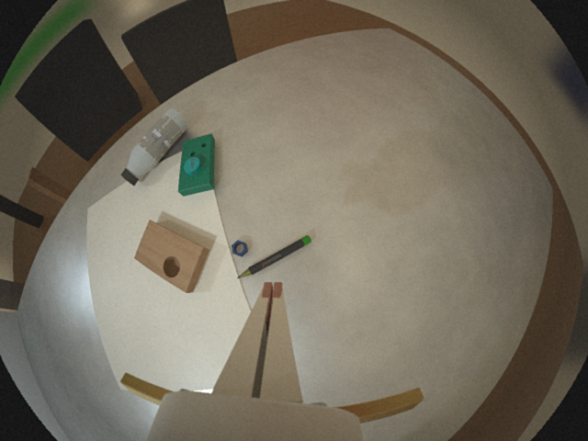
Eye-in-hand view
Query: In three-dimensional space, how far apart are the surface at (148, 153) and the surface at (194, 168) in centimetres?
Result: 8.8 cm
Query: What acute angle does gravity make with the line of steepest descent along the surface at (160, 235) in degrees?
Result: 90 degrees
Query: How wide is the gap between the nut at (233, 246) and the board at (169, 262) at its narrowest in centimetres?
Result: 3.0 cm
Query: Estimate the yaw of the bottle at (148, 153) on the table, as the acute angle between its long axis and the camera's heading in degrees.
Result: 33 degrees
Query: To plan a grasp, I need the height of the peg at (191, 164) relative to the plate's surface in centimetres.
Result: 0.8 cm
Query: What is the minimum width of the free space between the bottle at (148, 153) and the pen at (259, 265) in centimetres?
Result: 20.9 cm
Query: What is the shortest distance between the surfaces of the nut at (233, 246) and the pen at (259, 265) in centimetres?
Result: 1.5 cm
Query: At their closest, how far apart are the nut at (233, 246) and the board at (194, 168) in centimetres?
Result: 7.8 cm
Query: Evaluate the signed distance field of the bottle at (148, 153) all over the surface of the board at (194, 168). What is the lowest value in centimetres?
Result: 2.1 cm
